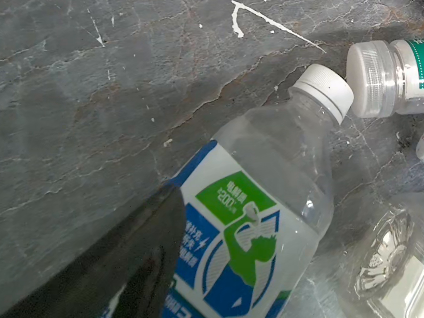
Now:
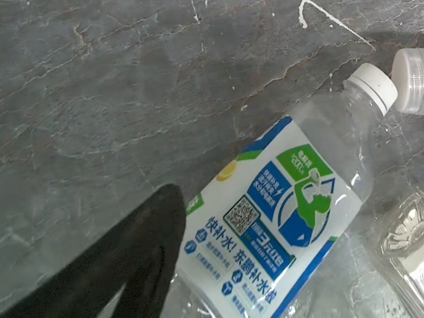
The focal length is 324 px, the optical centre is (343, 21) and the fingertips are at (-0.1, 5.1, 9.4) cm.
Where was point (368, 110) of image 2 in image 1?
[320, 119]
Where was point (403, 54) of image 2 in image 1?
[355, 49]
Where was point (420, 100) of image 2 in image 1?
[381, 99]
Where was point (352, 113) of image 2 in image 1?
[302, 128]
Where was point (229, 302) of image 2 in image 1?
out of view
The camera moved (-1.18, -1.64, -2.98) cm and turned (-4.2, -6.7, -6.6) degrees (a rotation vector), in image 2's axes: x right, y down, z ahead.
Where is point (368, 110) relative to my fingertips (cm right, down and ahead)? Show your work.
Same point in image 1: (320, 119)
Lens distortion: small, but non-square pixels can throw off triangulation
Depth: about 19.2 cm
Right of the camera: about 1.5 cm
Down from the camera: about 4.9 cm
Offset = (right, down, depth) - fingertips = (1.5, 4.9, 19.2) - (-0.1, 5.1, 9.4) = (1.6, -0.2, 9.8) cm
Is that point where the fingertips would close? no
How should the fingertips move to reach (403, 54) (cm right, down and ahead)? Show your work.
Same point in image 1: (355, 49)
Lens distortion: small
Without the rotation = (355, 49) rotated by (4.2, 6.7, 6.6) degrees = (391, 29)
Disparity in y = 29 - 54 = -25 px
Pixels from centre = 29 - 21 = 8 px
Depth = (focal length * move down - pixels from centre * move ahead) / disparity = (324 * (-1.64) - 8 * (-2.98)) / (-25) = (-531.36 - (-23.84)) / (-25) = -507.52 / (-25) = 20.3 cm
Right of the camera: about 3.7 cm
Down from the camera: about 1.9 cm
Offset = (right, down, depth) - fingertips = (3.7, 1.9, 20.3) - (-0.1, 5.1, 9.4) = (3.8, -3.2, 10.9) cm
Is that point where the fingertips would close? no
